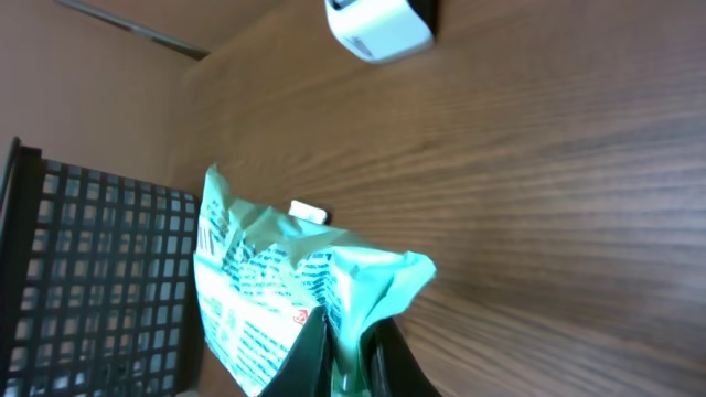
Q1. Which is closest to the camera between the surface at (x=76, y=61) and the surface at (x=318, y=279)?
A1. The surface at (x=318, y=279).

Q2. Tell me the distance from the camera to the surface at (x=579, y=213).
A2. 21.4 cm.

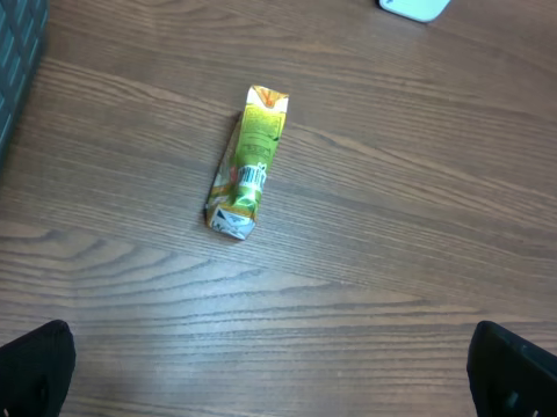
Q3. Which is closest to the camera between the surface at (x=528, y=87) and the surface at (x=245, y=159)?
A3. The surface at (x=245, y=159).

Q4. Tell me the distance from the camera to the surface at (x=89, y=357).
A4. 28.7 cm.

